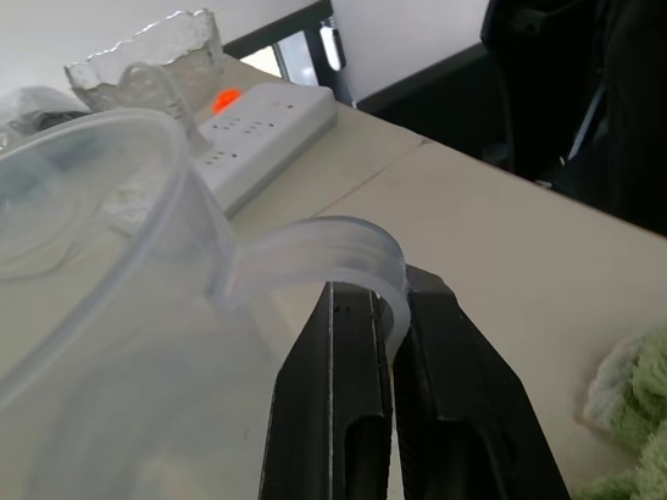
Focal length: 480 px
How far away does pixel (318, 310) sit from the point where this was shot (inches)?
2.9 inches
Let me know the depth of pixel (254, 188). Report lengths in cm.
34.7 centimeters
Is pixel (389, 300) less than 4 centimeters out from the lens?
nope
